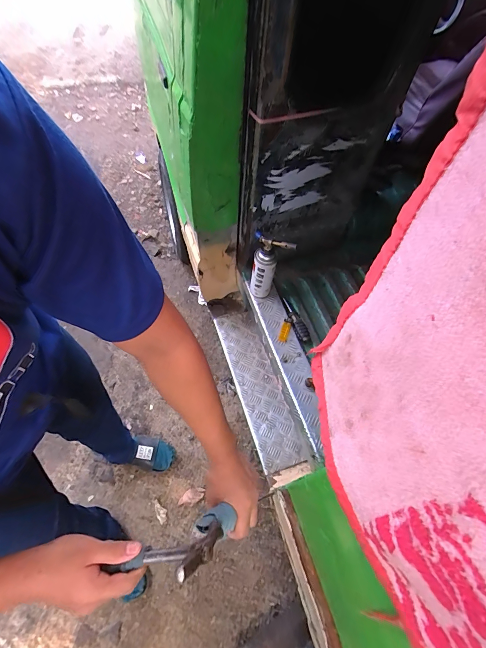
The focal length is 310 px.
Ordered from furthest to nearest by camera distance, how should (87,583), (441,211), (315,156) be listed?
1. (315,156)
2. (87,583)
3. (441,211)

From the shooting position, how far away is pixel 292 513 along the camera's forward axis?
563 mm

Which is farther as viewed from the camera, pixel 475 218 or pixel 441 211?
pixel 441 211

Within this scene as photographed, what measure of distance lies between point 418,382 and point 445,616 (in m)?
0.159

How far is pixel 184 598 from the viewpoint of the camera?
3.120 ft

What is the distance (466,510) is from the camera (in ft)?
0.599

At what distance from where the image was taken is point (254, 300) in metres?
0.943

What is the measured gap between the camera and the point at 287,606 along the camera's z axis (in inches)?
37.72

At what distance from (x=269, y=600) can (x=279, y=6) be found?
1467 mm

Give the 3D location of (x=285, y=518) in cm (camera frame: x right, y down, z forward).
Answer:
(8.1, 36.8, 59.1)

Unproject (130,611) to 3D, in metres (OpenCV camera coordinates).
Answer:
(-0.336, 0.858, 0.931)

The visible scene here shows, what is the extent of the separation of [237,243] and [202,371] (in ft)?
2.136

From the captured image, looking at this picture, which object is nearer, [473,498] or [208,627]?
[473,498]

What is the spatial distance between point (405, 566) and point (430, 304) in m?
0.199

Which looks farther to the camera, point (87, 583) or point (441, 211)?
point (87, 583)

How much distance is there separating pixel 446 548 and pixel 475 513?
3.5 centimetres

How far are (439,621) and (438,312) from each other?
223mm

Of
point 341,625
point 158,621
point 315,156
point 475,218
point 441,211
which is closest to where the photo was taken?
point 475,218

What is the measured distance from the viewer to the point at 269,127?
641 mm

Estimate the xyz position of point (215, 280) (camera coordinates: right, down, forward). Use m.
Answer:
(-0.094, -0.147, 1.051)

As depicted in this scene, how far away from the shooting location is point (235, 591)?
978 mm

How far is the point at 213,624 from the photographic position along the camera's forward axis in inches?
36.50

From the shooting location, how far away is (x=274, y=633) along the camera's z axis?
91.0 cm
